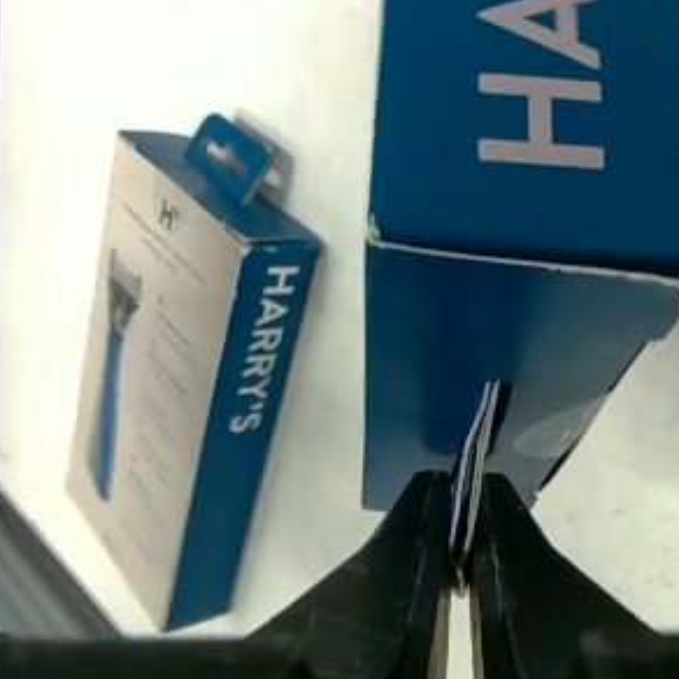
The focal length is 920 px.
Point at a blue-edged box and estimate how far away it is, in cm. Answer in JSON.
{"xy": [205, 266], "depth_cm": 34.3}
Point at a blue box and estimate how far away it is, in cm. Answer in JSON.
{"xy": [538, 187], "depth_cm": 8.8}
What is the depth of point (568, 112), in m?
0.09
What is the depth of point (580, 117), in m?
0.09
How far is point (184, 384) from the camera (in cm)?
36.2
